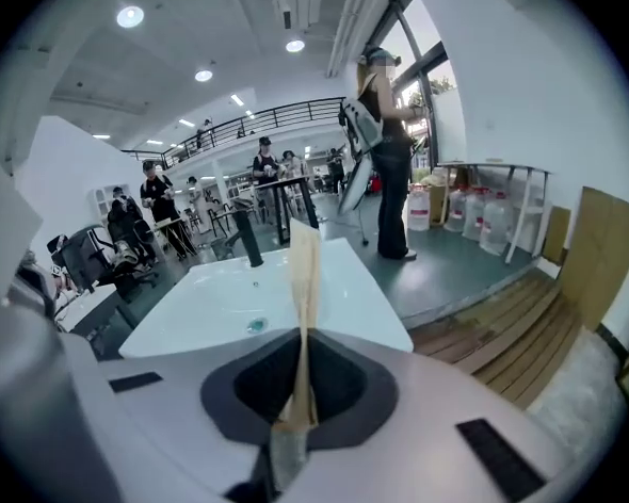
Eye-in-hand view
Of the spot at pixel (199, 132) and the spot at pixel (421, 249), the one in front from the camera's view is the spot at pixel (421, 249).
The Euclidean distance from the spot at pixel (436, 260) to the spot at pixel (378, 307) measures 1.22 m.
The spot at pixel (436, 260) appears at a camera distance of 1.13 m.
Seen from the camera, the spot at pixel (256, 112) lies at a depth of 4.44 m.
